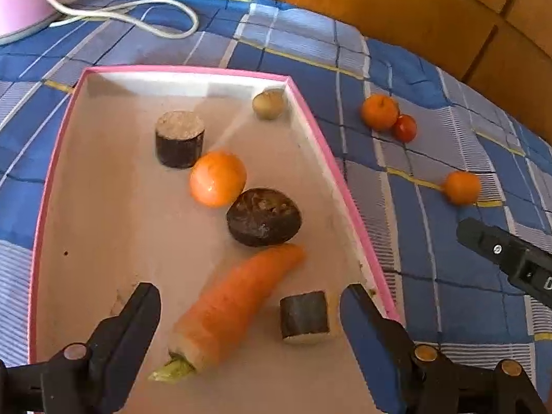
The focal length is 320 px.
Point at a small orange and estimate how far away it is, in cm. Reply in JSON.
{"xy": [218, 174], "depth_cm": 18.8}
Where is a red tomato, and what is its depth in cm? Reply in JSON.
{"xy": [403, 130], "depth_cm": 29.9}
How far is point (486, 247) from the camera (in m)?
0.151
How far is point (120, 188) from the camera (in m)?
0.199
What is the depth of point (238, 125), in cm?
26.2
